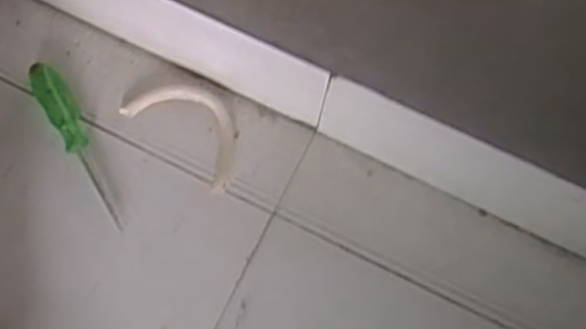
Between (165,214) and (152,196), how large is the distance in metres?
0.017

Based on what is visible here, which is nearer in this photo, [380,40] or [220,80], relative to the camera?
[380,40]

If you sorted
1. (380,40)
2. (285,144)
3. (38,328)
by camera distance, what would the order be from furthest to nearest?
(285,144)
(38,328)
(380,40)

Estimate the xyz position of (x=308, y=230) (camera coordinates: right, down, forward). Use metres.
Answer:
(0.011, 0.048, 0.535)

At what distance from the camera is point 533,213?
0.519 m

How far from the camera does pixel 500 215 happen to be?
0.544 metres

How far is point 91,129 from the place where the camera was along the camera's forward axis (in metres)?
0.549

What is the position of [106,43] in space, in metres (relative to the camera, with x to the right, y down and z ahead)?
(-0.150, -0.097, 0.582)

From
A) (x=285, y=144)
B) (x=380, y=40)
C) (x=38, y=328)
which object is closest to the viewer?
(x=380, y=40)

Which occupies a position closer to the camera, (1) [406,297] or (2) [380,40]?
(2) [380,40]

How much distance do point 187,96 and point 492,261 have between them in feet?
0.843

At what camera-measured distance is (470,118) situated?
44.4cm

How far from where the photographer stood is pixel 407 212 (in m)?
0.544

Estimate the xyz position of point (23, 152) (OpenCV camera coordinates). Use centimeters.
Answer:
(-20.0, -0.9, 53.9)

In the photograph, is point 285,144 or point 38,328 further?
point 285,144

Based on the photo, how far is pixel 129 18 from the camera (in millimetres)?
550

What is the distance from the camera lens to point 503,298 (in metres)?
0.534

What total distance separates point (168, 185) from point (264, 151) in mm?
76

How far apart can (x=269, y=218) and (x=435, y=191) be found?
0.126m

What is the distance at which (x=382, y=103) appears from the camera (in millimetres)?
480

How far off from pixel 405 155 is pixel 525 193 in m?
0.087

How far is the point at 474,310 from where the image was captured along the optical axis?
0.532 metres

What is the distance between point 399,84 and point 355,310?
0.172 metres
